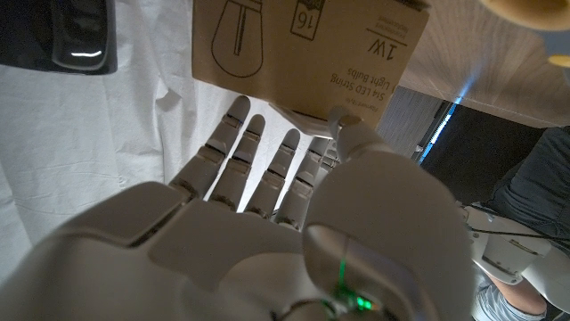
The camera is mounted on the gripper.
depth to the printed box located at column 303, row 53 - 13.7cm
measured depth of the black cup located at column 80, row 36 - 10.9cm
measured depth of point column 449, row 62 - 23.9cm
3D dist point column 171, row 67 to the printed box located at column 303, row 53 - 55.4cm
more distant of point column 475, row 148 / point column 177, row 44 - point column 475, row 148
